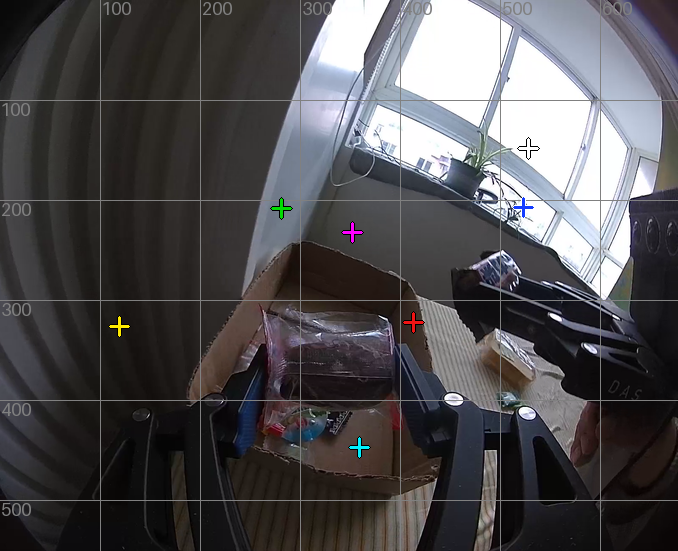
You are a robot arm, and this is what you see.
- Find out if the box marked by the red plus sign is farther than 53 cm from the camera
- no
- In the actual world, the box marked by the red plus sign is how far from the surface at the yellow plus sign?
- Best guess: 33.1 cm.
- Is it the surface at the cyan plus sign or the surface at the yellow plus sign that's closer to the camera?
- The surface at the cyan plus sign is nearer.
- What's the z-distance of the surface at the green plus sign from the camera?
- 27.0 cm, roughly.
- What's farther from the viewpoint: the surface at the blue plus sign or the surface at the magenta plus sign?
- The surface at the blue plus sign lies farther out.
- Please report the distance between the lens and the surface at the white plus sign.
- Estimated at 122.1 cm.
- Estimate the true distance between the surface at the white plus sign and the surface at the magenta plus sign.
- Around 150.0 cm, point to point.
